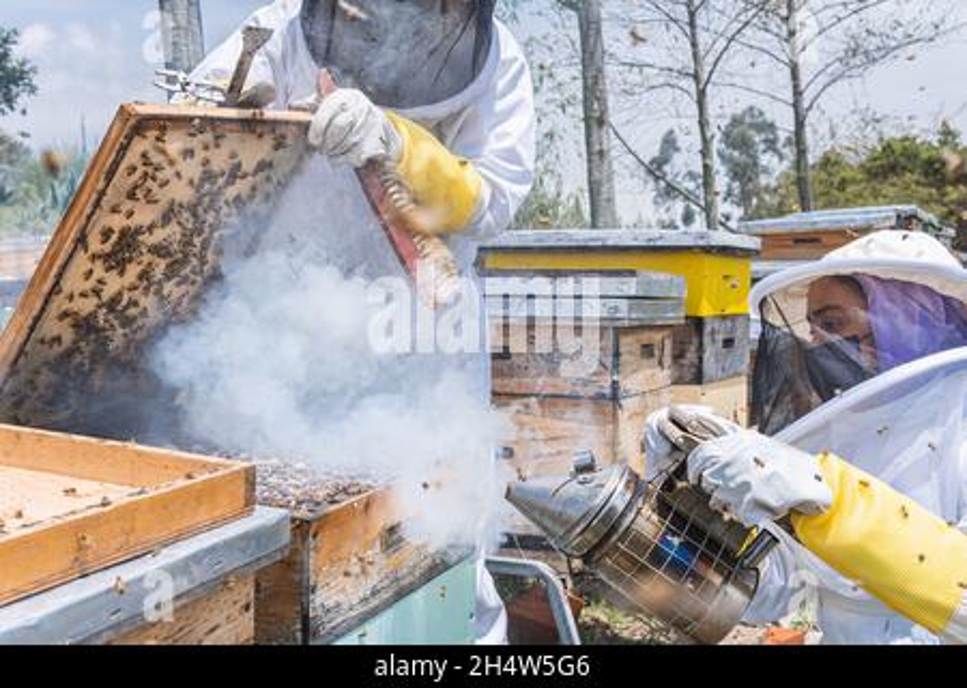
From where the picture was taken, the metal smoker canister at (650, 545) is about 1656 mm away.
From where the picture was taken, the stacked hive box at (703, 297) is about 2893 mm away.
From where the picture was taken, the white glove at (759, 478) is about 1609 mm away.
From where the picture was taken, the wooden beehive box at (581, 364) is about 2505 mm away.
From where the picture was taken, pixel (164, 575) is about 1357 mm away.
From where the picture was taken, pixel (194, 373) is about 1879 mm away.
